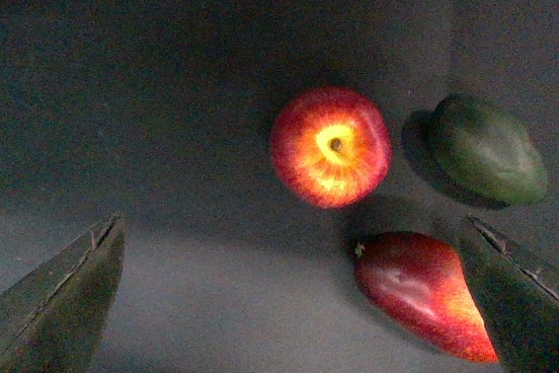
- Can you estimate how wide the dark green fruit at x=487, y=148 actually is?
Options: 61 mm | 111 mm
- 61 mm
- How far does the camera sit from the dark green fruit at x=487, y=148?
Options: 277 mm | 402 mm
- 277 mm
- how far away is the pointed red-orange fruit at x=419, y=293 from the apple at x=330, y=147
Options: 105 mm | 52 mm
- 105 mm
